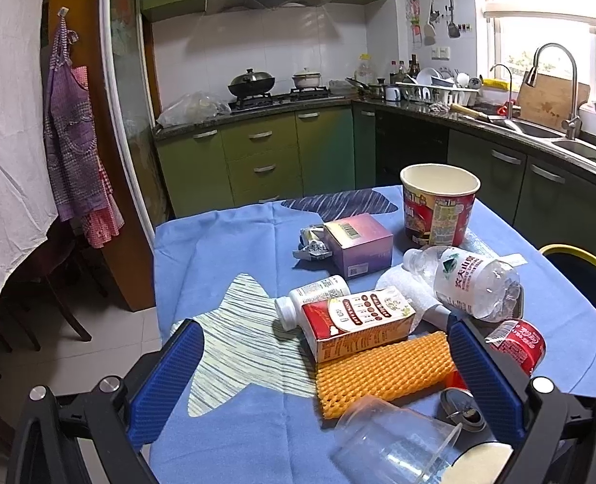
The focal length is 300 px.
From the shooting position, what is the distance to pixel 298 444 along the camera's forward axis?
0.224 m

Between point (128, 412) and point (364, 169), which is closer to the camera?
point (128, 412)

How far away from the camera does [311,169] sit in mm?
1948

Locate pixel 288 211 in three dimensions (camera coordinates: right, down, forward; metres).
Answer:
(-0.018, -0.059, 0.573)

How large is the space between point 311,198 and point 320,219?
5.9 centimetres

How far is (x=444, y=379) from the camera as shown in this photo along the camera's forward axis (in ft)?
0.807

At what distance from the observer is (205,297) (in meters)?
0.412

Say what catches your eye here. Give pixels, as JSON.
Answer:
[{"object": "orange foam net", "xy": [381, 371]}]

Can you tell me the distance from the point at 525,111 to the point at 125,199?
1.932m

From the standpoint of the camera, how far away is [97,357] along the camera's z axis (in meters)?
1.188

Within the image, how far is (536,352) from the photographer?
195 mm

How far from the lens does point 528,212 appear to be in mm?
792

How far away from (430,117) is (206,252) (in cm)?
113.6

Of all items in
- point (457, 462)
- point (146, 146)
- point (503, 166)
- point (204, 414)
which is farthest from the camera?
point (146, 146)

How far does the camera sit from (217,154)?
5.562ft

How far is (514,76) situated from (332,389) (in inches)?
71.04

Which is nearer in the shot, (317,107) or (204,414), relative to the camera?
(204,414)

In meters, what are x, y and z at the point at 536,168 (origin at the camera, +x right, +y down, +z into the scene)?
(0.756, -0.239, 0.703)
